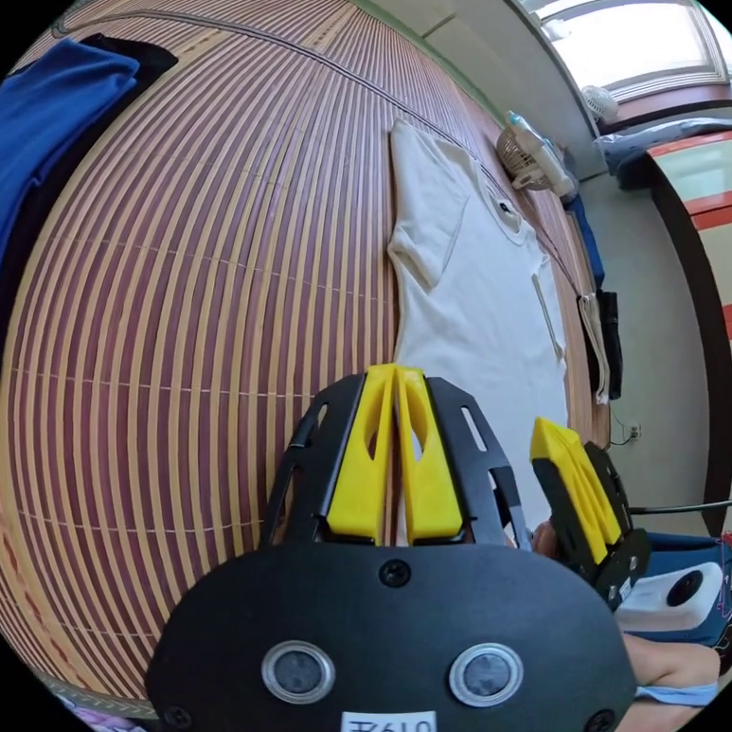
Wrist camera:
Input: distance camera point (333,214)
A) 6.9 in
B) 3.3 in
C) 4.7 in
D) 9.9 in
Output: D)
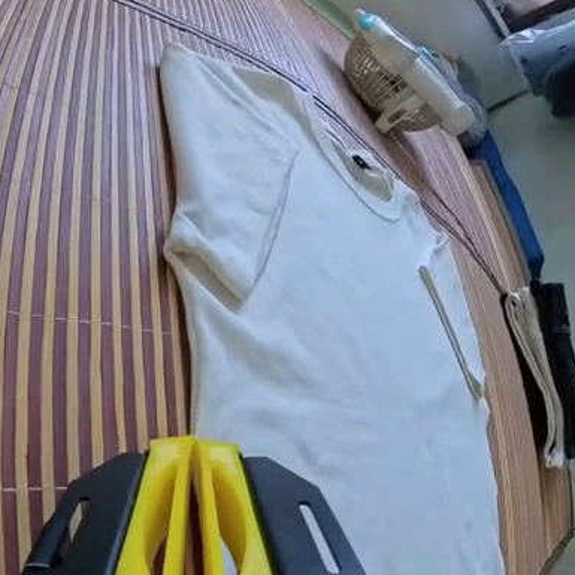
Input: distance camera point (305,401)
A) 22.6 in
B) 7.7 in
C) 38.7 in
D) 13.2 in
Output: D)
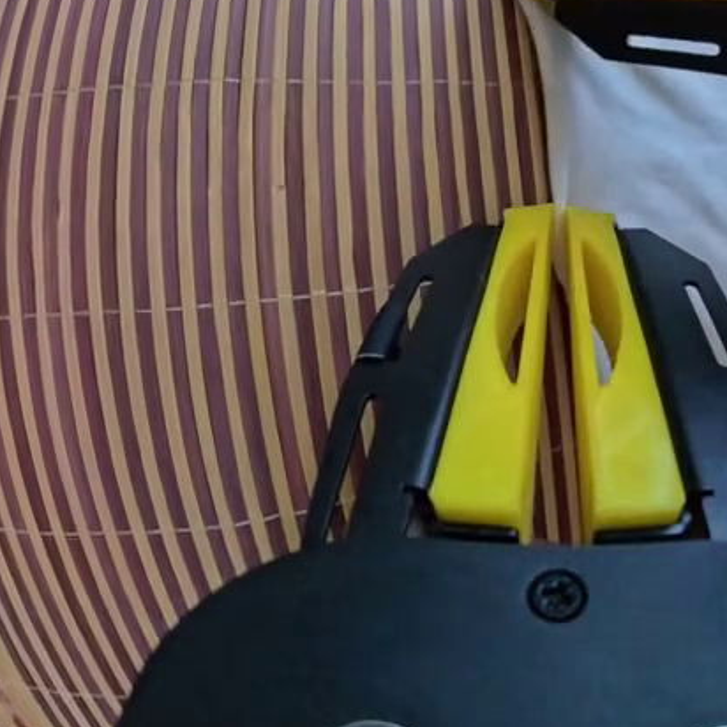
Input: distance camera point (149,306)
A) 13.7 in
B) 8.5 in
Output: B)
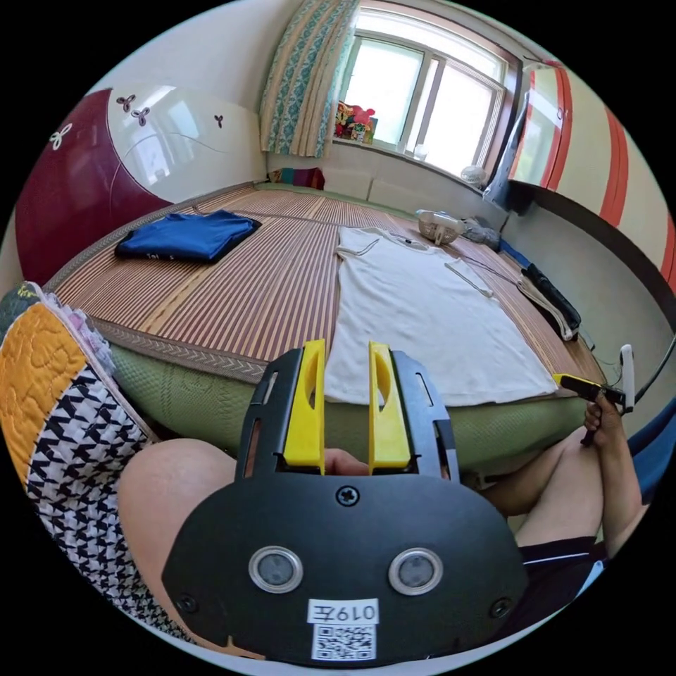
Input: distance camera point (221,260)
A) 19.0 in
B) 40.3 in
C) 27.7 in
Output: A)
